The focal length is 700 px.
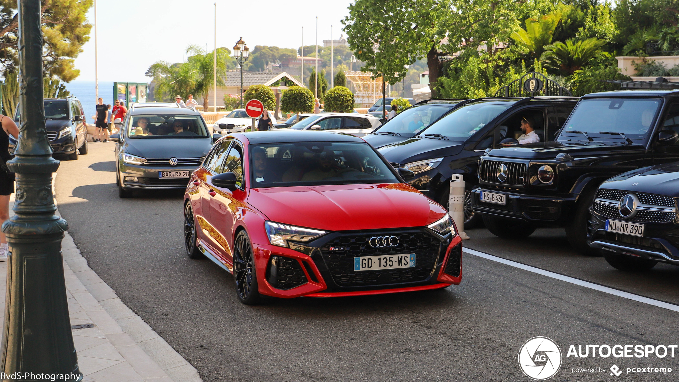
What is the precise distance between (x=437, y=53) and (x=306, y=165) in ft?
86.1

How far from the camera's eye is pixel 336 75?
71188mm

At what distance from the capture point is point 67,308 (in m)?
3.78

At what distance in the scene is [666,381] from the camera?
4422mm

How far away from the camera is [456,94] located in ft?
89.3

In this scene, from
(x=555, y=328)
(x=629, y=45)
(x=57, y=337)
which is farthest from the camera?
(x=629, y=45)

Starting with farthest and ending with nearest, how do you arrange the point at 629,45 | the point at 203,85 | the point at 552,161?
the point at 203,85 > the point at 629,45 > the point at 552,161

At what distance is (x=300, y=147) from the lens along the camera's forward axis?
23.0ft

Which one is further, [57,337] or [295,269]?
[295,269]

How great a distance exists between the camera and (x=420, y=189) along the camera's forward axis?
10312mm

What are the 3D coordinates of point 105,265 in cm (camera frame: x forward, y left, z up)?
(791, 265, -84)

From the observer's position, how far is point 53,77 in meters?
42.0

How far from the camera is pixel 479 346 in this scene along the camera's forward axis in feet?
16.6

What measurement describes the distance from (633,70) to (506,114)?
17.1 m

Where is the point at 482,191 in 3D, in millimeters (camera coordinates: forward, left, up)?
(9078, -1866, -7)

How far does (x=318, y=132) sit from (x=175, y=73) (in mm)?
57397

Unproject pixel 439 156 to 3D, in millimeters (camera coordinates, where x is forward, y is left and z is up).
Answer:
(10359, -1493, 513)

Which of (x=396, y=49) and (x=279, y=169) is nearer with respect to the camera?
(x=279, y=169)

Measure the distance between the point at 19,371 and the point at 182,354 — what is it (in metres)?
1.46

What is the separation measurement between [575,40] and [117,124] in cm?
2042

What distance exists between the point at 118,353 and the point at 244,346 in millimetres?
880

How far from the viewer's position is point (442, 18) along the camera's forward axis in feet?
96.2
